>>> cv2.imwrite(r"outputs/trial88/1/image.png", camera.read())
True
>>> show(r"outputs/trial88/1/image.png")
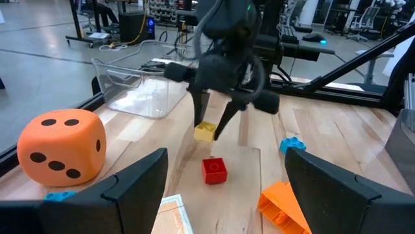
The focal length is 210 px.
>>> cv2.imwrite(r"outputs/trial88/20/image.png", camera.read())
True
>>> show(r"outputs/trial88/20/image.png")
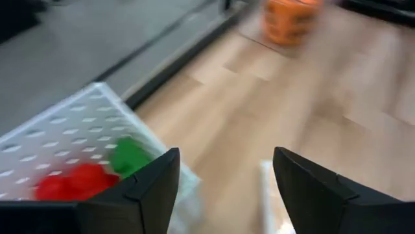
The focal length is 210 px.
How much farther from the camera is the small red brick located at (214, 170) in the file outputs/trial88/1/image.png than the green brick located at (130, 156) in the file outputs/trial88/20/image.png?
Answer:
50 mm
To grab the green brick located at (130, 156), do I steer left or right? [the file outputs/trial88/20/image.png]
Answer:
left
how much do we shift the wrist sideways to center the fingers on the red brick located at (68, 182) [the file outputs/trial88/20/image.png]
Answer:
left: 154 mm
